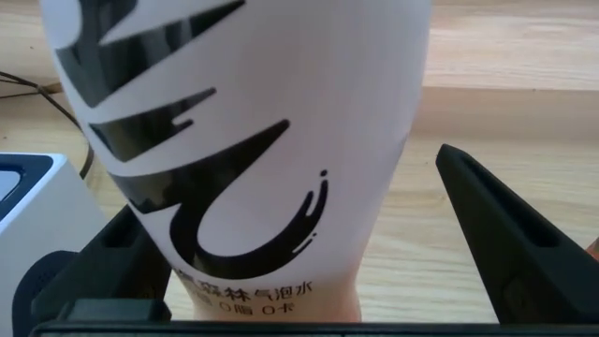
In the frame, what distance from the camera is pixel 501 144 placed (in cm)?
28.9

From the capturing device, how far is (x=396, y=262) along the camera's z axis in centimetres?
19.6

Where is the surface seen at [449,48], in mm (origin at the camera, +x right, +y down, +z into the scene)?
(183, -145, 365)

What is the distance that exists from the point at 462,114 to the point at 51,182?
364mm

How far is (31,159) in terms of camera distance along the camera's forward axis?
0.172 metres

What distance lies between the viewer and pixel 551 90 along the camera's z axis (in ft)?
1.222

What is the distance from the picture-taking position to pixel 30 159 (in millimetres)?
172

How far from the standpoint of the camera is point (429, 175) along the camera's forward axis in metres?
0.258

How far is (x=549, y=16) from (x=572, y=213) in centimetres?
23.7

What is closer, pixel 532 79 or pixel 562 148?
pixel 562 148

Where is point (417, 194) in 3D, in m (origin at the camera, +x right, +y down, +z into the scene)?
(0.096, 0.020, 0.242)

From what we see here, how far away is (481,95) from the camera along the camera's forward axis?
37.0 centimetres

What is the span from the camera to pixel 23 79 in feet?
1.533

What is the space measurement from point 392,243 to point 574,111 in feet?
0.951

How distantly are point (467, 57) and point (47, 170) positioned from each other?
0.421 m

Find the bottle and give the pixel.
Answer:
(253, 140)

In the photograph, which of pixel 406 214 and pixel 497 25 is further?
pixel 497 25

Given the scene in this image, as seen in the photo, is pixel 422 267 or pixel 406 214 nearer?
pixel 422 267
